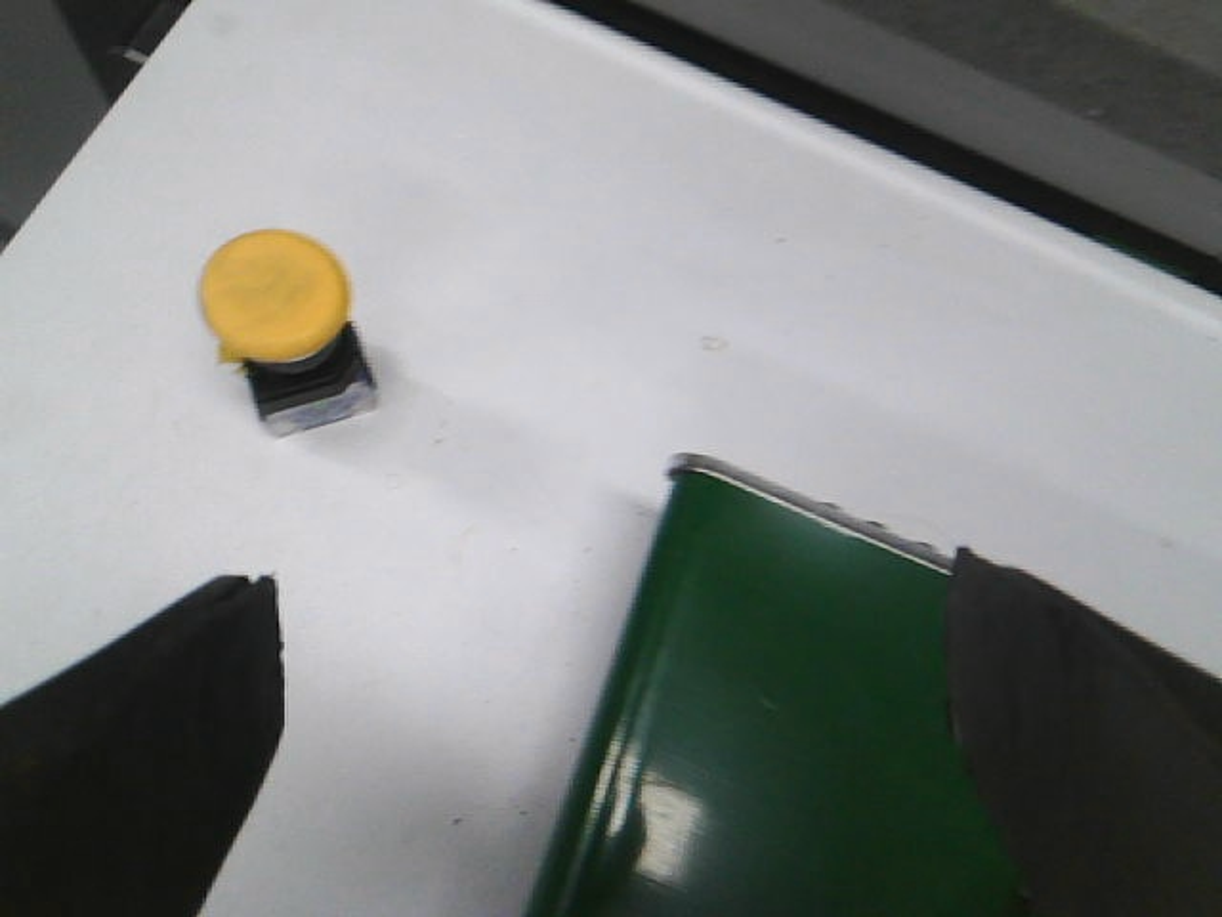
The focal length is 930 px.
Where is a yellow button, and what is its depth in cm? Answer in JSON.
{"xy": [273, 287], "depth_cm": 24.5}
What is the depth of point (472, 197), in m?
0.35
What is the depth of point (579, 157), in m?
0.36
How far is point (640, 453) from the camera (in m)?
0.32
